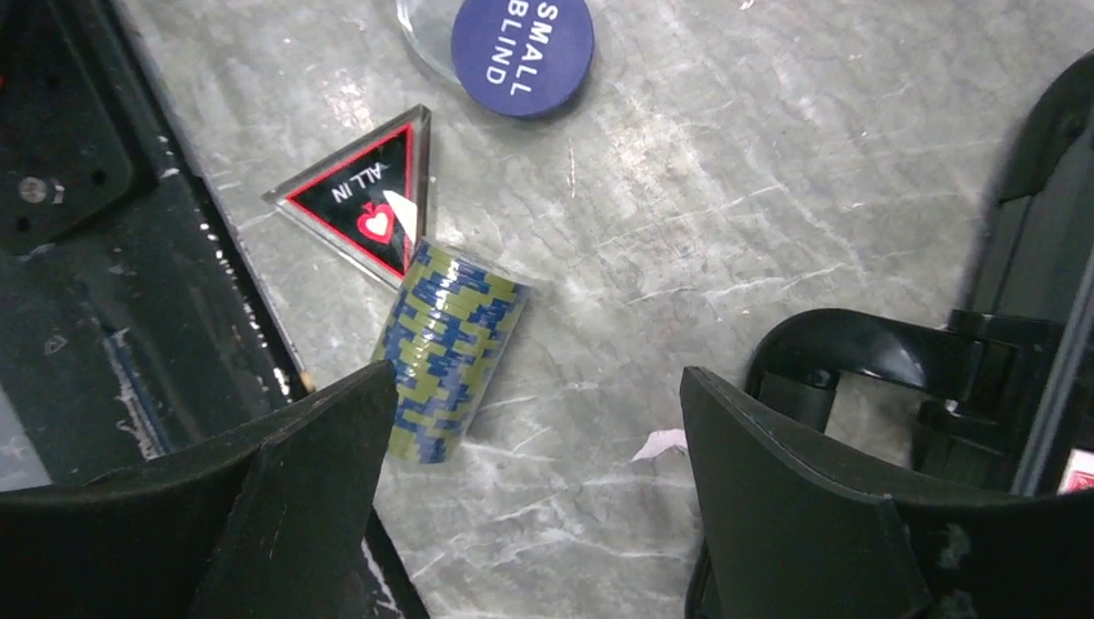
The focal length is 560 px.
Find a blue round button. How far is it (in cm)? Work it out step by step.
Pixel: (521, 39)
Opposite edges: (453, 58), (591, 58)
Span in the image = 591 − 453 = 138 px
True span ≈ 4.6 cm
Depth = focal length × true span / span in the image = 560 × 4.6 / 138 = 18.7 cm
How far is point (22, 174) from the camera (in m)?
0.220
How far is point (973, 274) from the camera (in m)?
0.183
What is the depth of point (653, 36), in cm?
19.0
